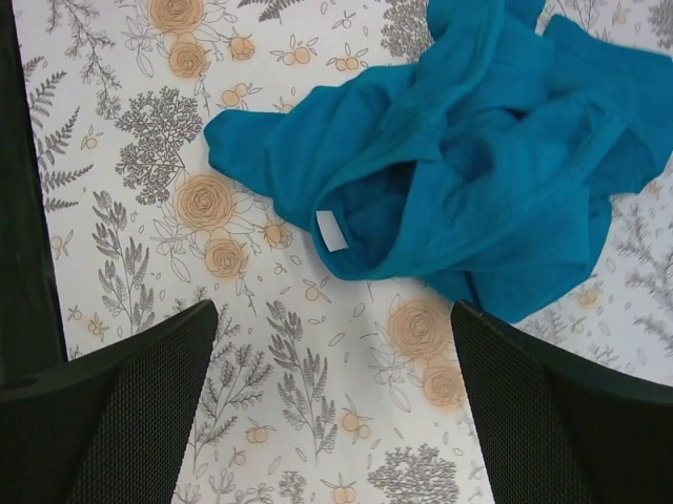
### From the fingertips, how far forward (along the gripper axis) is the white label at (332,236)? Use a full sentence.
The approach depth from the fingertips to the white label at (332,236) is about 0.087 meters.

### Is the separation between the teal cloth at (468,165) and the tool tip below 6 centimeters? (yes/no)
No

